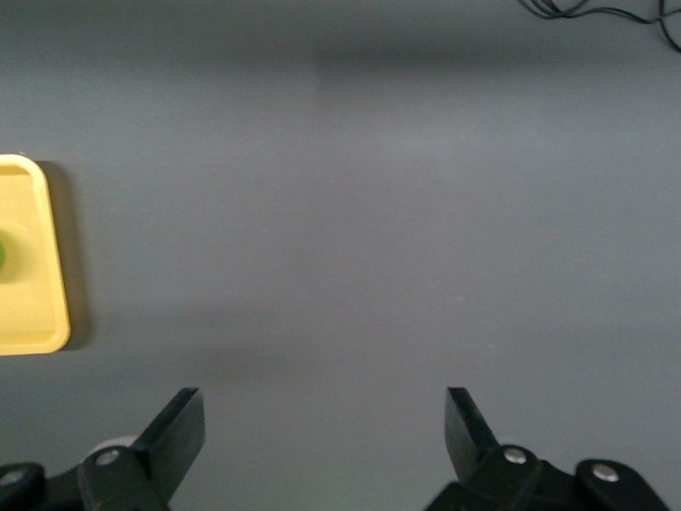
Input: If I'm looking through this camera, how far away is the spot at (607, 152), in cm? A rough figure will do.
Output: It's about 56 cm away.
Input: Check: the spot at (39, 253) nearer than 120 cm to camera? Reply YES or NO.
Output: YES
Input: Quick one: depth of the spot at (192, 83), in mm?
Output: I'd say 532 mm.
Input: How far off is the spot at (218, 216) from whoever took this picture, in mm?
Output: About 561 mm.
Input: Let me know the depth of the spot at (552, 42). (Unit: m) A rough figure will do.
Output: The camera is 0.54 m from the spot at (552, 42).
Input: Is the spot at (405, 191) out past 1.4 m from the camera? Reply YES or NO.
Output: NO
